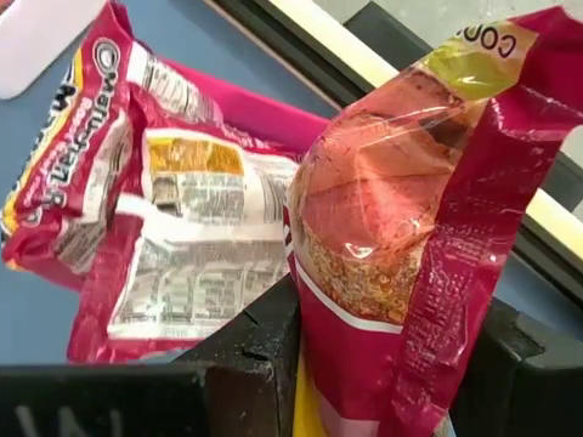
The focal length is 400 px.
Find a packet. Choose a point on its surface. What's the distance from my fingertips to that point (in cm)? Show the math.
Where the fingertips would meet: at (375, 284), depth ≈ 10.9 cm
Packet: at (426, 164), depth ≈ 7.2 cm
Forward = object depth − fingertip depth = 7.2 − 10.9 = -3.7 cm
Right of the fingertips ≈ 0.6 cm
Down from the fingertips ≈ -2.8 cm
Straight-line distance = √(forward² + right² + down²) = √((-3.7)² + 0.6² + (-2.8)²) = 4.7 cm
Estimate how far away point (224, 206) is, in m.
0.16
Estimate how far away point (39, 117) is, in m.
0.28
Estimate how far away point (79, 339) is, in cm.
15.1
